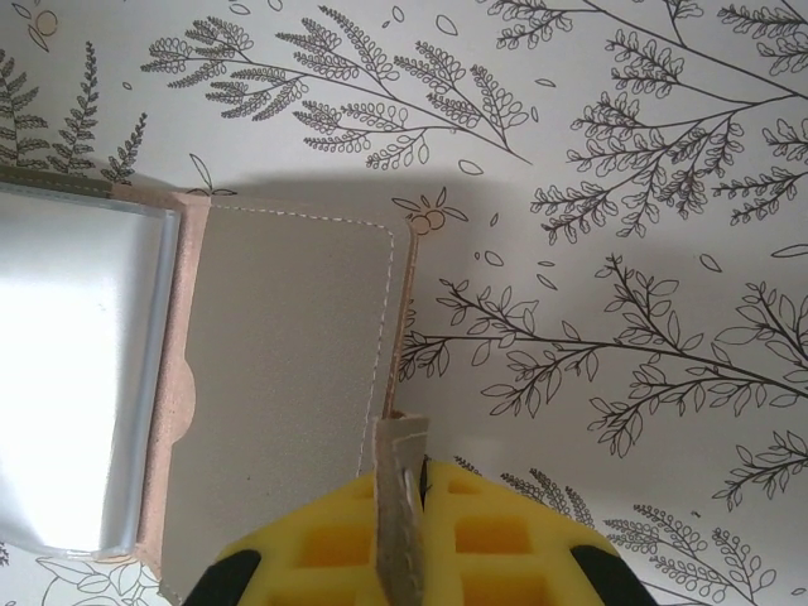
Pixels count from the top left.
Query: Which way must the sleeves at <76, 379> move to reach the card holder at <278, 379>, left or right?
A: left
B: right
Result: B
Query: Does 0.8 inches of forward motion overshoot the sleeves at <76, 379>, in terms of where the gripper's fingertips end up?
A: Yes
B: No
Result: B
